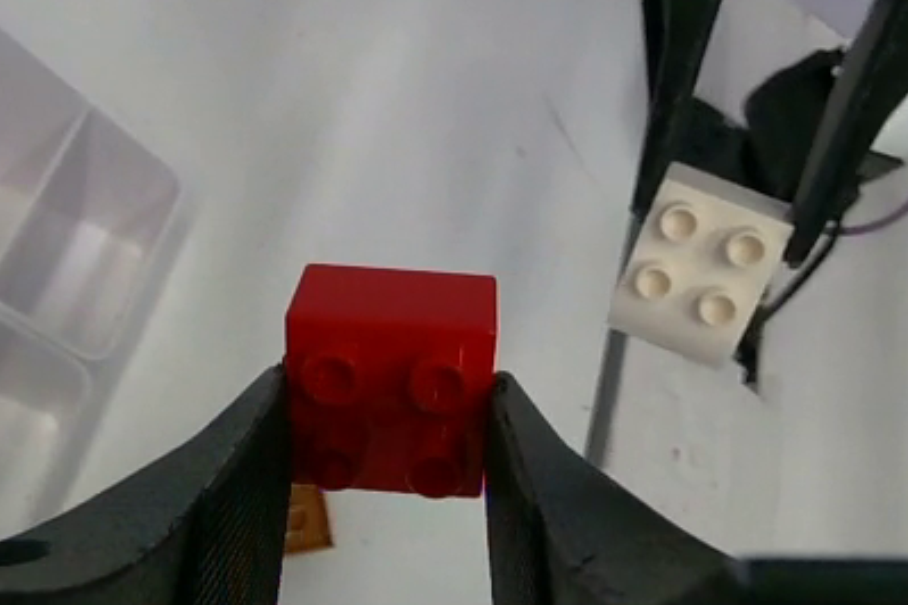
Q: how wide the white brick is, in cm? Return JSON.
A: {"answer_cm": 3.1}
